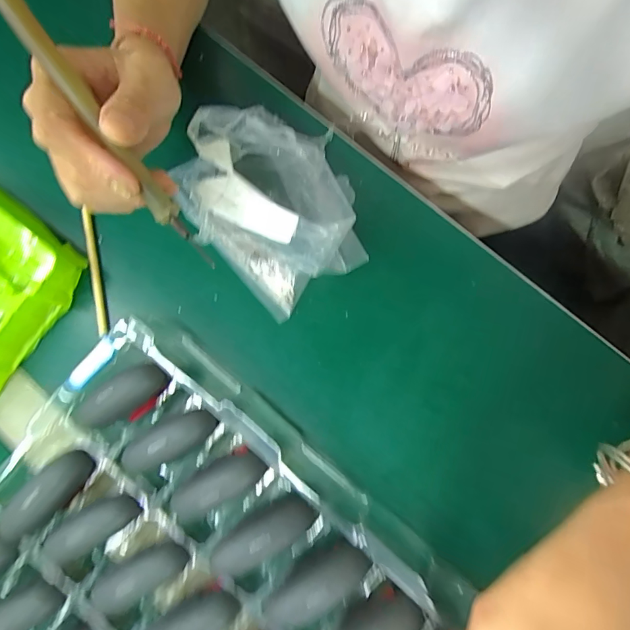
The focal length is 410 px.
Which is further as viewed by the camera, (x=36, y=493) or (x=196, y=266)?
(x=196, y=266)

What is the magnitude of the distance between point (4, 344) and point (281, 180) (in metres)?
0.231

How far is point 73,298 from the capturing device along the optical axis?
0.325 meters

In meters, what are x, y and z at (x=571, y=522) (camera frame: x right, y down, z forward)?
(0.125, 0.101, 0.193)

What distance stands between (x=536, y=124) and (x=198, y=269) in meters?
0.257

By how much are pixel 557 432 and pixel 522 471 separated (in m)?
0.037

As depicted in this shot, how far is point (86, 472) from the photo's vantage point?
0.272 m

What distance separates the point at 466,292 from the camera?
0.301m

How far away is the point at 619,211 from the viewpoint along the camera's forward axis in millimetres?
606

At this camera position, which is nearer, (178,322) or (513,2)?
(513,2)

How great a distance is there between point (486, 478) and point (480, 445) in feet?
0.072

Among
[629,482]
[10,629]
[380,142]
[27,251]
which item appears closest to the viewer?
[629,482]

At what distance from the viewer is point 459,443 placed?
0.925 feet

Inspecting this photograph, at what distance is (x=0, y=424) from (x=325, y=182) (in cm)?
31.1

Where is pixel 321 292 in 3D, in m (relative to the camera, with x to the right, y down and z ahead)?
(0.006, -0.016, 0.309)

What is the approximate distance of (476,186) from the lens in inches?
15.27

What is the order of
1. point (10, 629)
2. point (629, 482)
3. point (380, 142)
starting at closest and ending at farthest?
point (629, 482) < point (10, 629) < point (380, 142)

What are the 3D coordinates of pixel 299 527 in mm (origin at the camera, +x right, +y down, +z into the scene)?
(-9, 129, 247)

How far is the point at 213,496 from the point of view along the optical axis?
0.814 feet

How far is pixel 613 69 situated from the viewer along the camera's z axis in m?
0.203

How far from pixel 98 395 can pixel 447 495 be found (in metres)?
0.239

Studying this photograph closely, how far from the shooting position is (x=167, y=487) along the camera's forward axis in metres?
0.267

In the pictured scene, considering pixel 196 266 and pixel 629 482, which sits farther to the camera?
pixel 196 266
